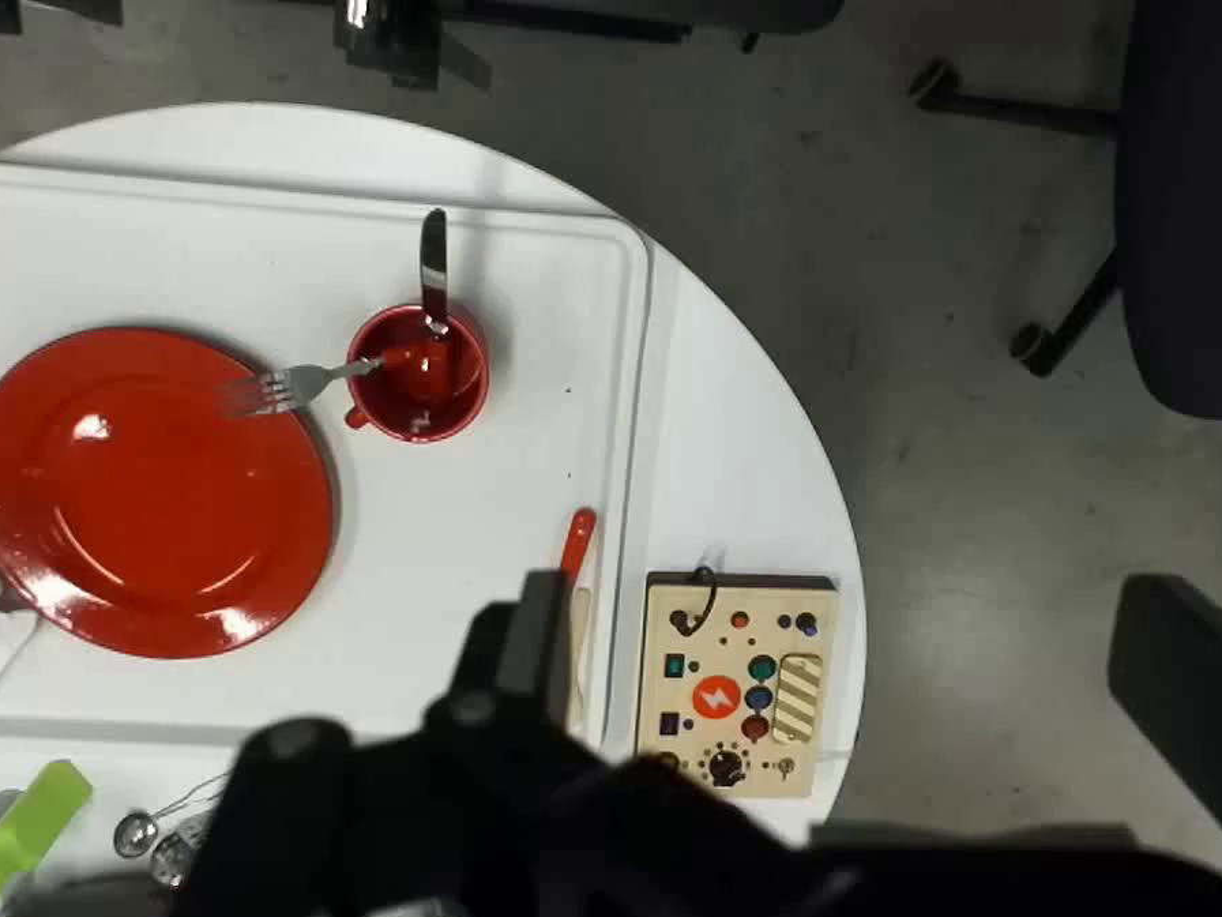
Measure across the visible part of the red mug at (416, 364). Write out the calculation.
True span ≈ 9.0 cm
Edges: (416, 304), (416, 442)
Span in pixels = 442 − 304 = 138 px
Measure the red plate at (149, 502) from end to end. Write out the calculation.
True span ≈ 25.1 cm
Edges: (18, 365), (277, 624)
Span in pixels = √((277 − 18)² + (624 − 365)²) = 366 px
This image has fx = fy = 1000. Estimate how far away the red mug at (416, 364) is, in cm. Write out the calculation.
Depth = focal length × true span ÷ span in pixels = 1000 × 9.0 ÷ 138 = 65.2 cm
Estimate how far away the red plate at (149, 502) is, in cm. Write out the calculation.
Depth = focal length × true span ÷ span in pixels = 1000 × 25.1 ÷ 366 = 68.6 cm
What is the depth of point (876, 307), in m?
1.459
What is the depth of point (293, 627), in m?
0.784
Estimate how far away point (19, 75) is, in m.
1.328
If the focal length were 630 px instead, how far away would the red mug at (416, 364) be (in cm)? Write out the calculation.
Depth = focal length × true span ÷ span in pixels = 630 × 9.0 ÷ 138 = 41.1 cm
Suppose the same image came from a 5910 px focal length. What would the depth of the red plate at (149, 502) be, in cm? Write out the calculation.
Depth = focal length × true span ÷ span in pixels = 5910 × 25.1 ÷ 366 = 405.3 cm
